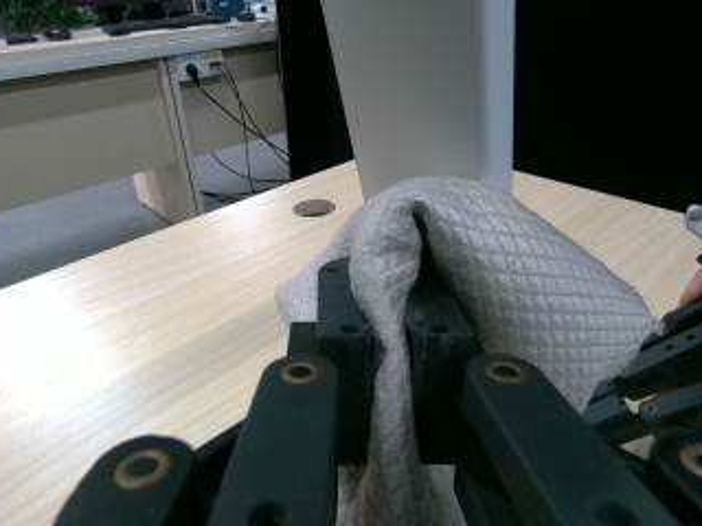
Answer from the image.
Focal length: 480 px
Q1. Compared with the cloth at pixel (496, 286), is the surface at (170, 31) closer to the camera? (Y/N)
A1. N

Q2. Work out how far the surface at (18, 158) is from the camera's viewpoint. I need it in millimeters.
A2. 1369 millimeters

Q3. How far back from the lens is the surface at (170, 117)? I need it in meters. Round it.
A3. 1.63 meters

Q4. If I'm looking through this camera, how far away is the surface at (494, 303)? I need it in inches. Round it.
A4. 4 inches

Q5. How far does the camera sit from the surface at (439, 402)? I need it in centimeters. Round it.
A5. 8 centimeters

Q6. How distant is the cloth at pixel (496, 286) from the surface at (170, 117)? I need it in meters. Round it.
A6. 1.75 meters

